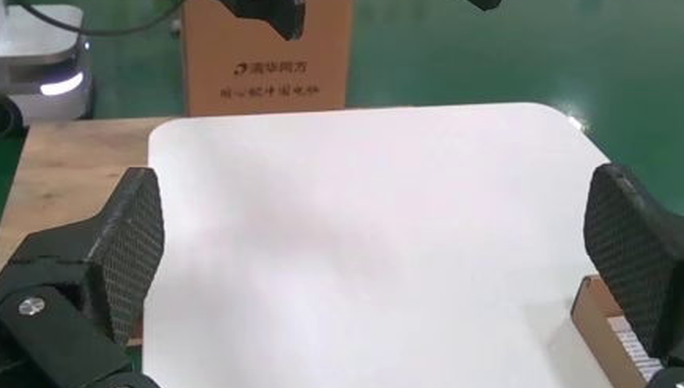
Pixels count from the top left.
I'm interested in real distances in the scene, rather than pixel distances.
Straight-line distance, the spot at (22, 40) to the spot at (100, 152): 0.8 m.
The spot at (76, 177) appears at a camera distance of 2.3 m.
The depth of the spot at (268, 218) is 0.8 m.
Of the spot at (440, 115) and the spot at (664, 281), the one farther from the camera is the spot at (440, 115).
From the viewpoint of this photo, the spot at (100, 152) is 2.4 m away.
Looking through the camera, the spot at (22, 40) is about 2.8 m away.
